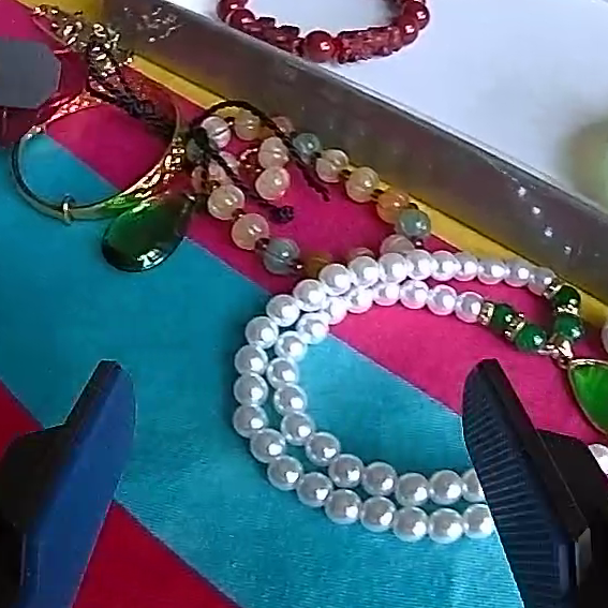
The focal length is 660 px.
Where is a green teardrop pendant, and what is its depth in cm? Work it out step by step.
Position in the image: (142, 237)
Endpoints: (106, 259), (194, 207)
Size in pixels = √((194 - 106)² + (259 - 207)²) = 102 px
Actual size ≈ 2.9 cm
Distance from the camera = focal length · actual size / size in pixels = 660 · 2.9 / 102 = 18.8 cm
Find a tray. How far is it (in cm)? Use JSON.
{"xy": [571, 25], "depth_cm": 25.4}
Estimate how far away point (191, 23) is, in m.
0.206
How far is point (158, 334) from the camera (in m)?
0.162
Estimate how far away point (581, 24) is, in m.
0.256
